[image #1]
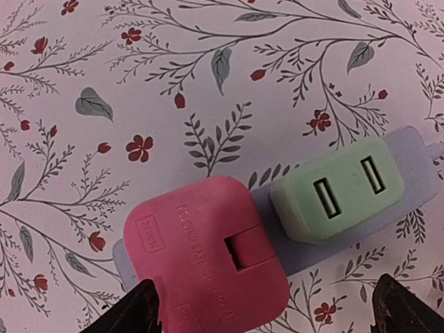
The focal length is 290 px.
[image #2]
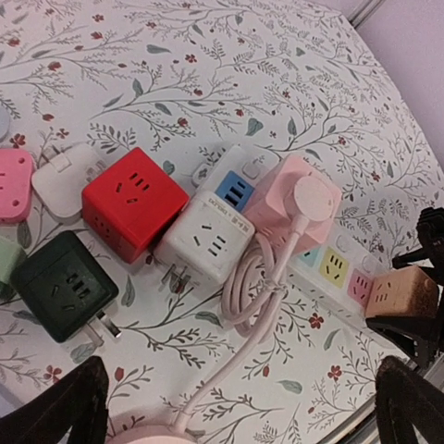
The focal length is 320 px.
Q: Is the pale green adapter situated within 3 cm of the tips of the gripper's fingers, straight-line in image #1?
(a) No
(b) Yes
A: (a) No
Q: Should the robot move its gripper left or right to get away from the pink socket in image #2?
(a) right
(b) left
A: (a) right
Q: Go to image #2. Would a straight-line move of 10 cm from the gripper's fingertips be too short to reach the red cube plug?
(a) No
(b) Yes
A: (b) Yes
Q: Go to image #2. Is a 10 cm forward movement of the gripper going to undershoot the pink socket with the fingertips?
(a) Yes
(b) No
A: (a) Yes
